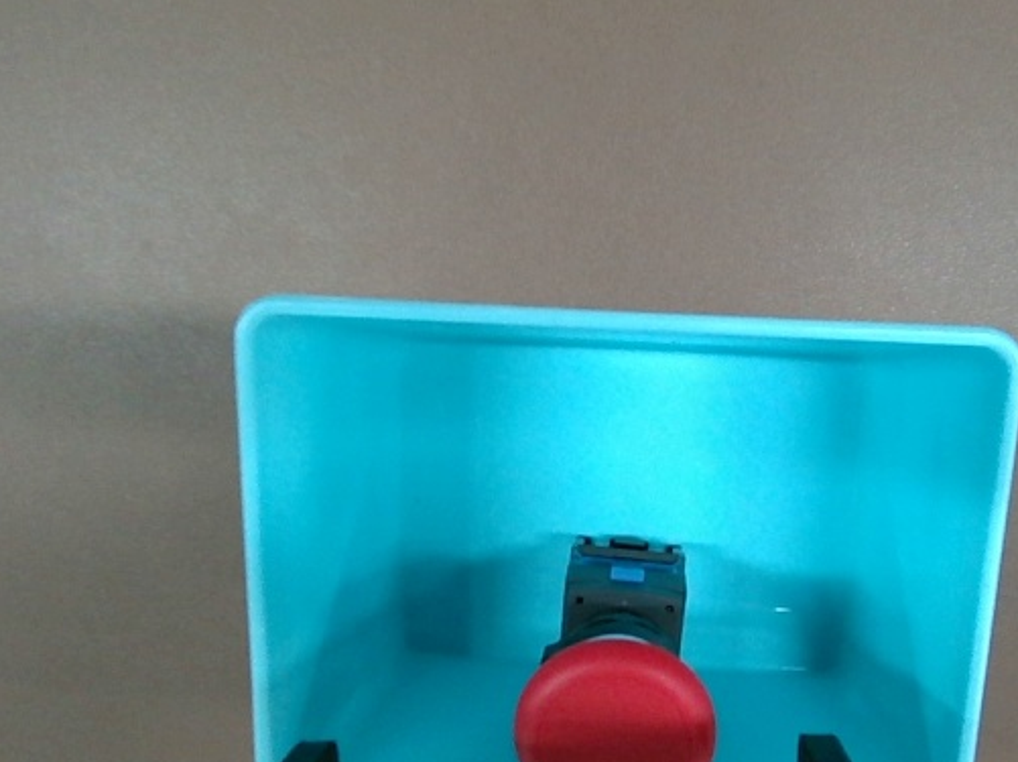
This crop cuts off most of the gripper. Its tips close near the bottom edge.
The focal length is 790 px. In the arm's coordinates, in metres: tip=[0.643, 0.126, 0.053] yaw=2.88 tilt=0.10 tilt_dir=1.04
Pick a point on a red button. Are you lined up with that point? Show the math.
Red button: pixel (616, 736)
Where the gripper would land: (572, 757)
Offset right in the picture ≈ 0.010 m
Offset up in the picture ≈ 0.009 m
Picture right, in the arm's axes = (cos(yaw), sin(yaw)) = (cos(2.88), sin(2.88)) = (-0.966, 0.259)
Picture up, in the arm's axes = (-sin(yaw), cos(yaw)) = (-0.259, -0.966)
Move = offset right * picture right + offset up * picture up = 0.010 * (-0.966, 0.259) + 0.009 * (-0.259, -0.966) = (-0.012, -0.006) m
Goal = tip + move = (0.643, 0.126) + (-0.012, -0.006) = (0.631, 0.120) m
Distance to move = sqrt((-0.012)^2 + (-0.006)^2) = 0.013 m
Lined up (within 0.02 m)? 0.013 < 0.02, so yes
